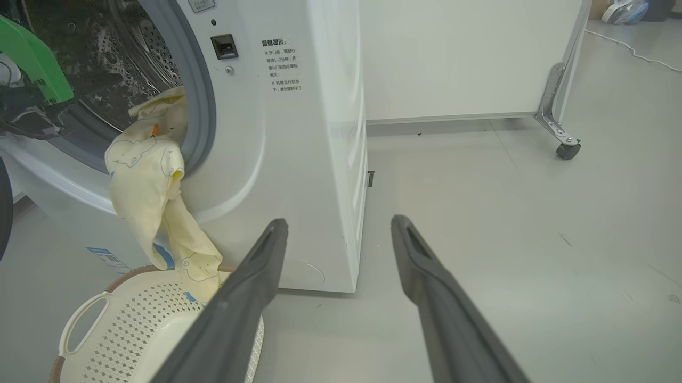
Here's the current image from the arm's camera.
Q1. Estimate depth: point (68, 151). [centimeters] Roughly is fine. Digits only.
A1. 39

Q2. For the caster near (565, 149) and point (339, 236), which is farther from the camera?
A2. caster near (565, 149)

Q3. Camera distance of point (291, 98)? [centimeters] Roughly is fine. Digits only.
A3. 26

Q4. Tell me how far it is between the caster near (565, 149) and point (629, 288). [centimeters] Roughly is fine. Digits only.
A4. 45

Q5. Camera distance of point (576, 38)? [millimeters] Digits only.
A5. 733

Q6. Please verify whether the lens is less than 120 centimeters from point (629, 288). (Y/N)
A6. Y

